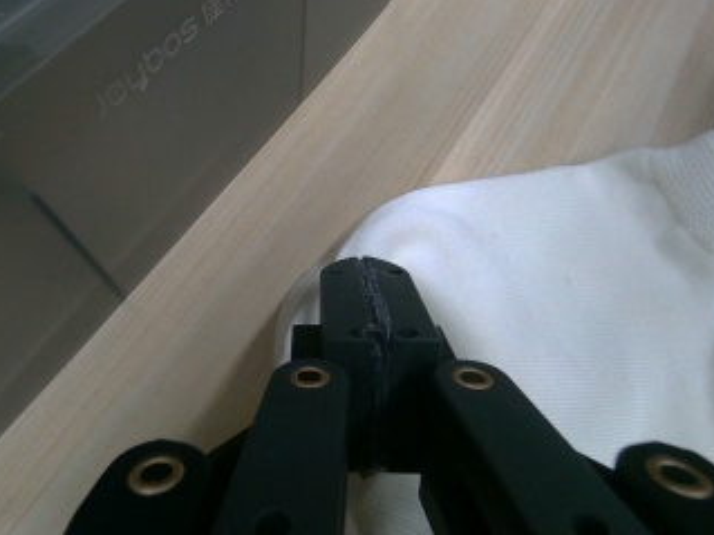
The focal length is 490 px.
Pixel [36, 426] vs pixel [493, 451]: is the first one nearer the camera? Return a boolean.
false
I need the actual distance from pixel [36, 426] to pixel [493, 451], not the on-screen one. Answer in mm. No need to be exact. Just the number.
100
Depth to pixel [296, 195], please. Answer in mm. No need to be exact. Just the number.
135
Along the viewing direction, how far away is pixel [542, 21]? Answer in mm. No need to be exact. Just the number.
174
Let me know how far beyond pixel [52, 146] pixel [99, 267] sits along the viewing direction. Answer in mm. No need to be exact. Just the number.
30
